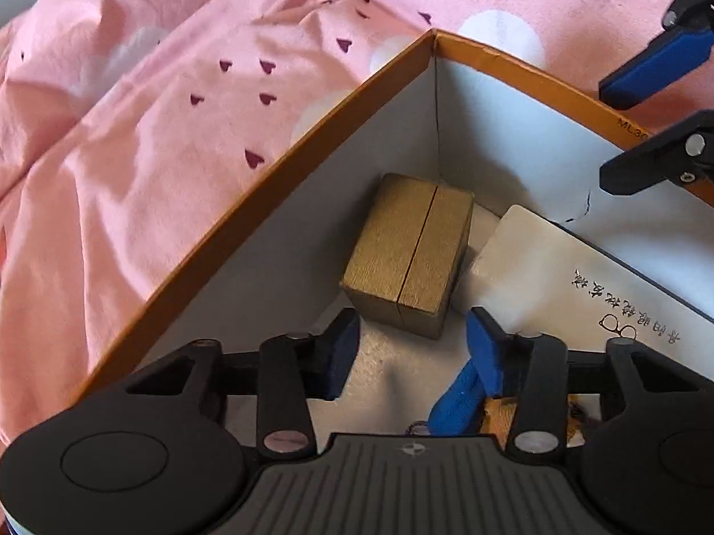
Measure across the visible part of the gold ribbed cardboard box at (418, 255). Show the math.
Actual span ≈ 4.3 cm
Edges: (359, 238), (457, 267)
Apparent span = √((457 − 359)² + (267 − 238)²) = 102 px
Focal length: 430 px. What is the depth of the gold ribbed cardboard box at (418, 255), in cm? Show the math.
Distance = focal length × actual span ÷ apparent span = 430 × 4.3 ÷ 102 = 18.1 cm
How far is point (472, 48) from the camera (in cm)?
15.6
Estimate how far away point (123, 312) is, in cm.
20.8
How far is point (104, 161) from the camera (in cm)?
25.9
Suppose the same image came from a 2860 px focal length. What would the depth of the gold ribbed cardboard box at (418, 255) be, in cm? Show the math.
Distance = focal length × actual span ÷ apparent span = 2860 × 4.3 ÷ 102 = 120.6 cm
